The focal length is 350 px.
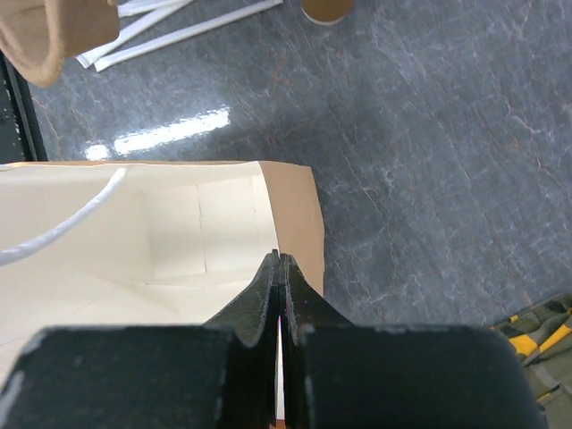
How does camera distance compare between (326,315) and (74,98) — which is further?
(74,98)

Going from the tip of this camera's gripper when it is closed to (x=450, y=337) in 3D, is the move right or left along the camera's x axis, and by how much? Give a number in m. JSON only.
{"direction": "right", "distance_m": 0.018}

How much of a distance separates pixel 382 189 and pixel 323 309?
36.4 centimetres

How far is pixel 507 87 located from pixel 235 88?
0.336 meters

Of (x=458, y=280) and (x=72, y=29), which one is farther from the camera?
(x=458, y=280)

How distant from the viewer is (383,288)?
0.434m

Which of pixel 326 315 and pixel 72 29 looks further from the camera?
pixel 72 29

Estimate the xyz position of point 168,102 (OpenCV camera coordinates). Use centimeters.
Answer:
(-14.2, -13.9, 42.7)

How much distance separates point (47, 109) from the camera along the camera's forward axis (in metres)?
0.426

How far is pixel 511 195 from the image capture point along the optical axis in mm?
432

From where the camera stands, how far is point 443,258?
0.434 meters

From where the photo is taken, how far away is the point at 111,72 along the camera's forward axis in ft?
1.396

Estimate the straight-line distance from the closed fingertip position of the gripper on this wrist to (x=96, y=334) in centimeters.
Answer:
11.7

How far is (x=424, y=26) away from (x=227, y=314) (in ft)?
1.528

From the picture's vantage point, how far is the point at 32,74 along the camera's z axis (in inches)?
6.19

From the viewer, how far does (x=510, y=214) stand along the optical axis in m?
0.433

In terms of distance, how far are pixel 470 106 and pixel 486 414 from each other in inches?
18.85

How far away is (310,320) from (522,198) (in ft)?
1.506

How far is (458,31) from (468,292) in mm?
324

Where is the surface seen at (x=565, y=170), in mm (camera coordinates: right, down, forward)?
(351, -56, 432)

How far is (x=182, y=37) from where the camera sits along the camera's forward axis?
1.390 feet

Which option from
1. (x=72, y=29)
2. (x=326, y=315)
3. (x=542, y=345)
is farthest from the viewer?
(x=542, y=345)

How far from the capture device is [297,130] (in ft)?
1.407

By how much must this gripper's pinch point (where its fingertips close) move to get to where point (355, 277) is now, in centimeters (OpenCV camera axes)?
(9.0, 5.6, 28.5)

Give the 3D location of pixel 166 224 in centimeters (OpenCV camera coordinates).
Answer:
(-8.7, 0.7, 25.9)

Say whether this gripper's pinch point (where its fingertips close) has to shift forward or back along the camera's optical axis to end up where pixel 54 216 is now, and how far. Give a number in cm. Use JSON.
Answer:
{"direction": "forward", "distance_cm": 3.2}

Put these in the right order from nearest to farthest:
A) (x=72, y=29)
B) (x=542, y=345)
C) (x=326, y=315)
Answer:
(x=326, y=315) → (x=72, y=29) → (x=542, y=345)
